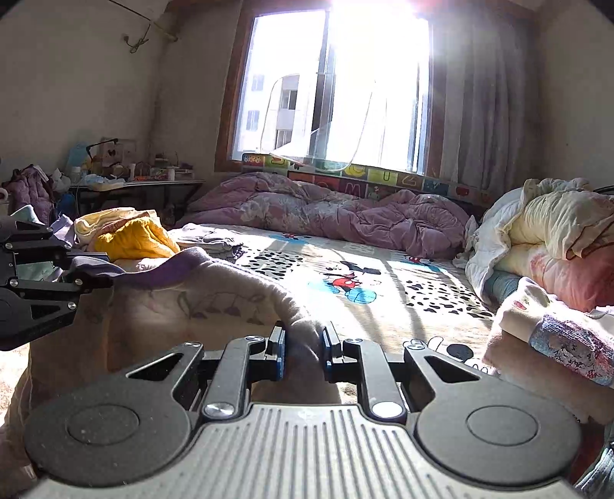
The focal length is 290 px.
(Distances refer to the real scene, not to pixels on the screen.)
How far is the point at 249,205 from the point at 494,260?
1256 millimetres

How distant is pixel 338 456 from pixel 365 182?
1.768 meters

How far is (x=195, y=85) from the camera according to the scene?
1.863 m

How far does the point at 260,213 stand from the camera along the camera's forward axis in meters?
1.528

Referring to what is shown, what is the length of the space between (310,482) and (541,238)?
83.2 centimetres

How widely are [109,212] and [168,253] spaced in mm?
215

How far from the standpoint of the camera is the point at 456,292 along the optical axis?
0.822 meters

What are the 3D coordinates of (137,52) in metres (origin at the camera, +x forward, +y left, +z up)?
(1.564, 1.348, 1.686)

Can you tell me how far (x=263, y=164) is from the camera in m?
1.823

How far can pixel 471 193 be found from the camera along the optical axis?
1.497 m

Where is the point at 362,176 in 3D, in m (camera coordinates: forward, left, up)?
(1.687, -0.366, 0.511)

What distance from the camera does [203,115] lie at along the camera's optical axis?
190.4 centimetres

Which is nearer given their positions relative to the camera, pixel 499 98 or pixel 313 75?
pixel 499 98

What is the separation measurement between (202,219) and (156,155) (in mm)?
985

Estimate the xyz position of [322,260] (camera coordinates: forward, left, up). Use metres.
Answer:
(1.027, -0.069, -0.001)

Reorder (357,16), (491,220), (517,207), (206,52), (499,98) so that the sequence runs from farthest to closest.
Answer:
(206,52)
(357,16)
(499,98)
(491,220)
(517,207)

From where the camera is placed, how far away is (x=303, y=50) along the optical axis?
1.664 m

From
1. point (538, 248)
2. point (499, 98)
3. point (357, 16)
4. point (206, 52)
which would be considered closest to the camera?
point (538, 248)

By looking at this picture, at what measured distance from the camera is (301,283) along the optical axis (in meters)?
0.774

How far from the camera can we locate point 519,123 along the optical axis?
125.2 cm

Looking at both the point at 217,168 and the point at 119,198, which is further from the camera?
the point at 217,168

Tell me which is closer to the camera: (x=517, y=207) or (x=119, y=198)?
(x=517, y=207)

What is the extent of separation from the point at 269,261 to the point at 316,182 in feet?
3.216
